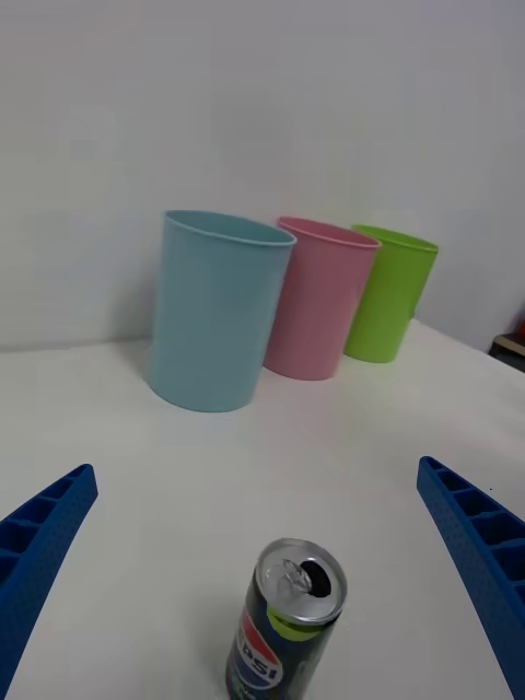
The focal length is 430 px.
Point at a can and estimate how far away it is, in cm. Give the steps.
Location: (287, 625)
Endpoints: (242, 612), (328, 637)
Size in pixels = sqrt((328 - 242)**2 + (637 - 612)**2) = 90 px
Actual size ~ 4.9 cm
Distance from the camera = focal length * actual size / size in pixels = 430 * 4.9 / 90 = 23.4 cm
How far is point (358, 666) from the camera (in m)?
0.295
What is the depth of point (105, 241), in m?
0.592
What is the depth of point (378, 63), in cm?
69.8
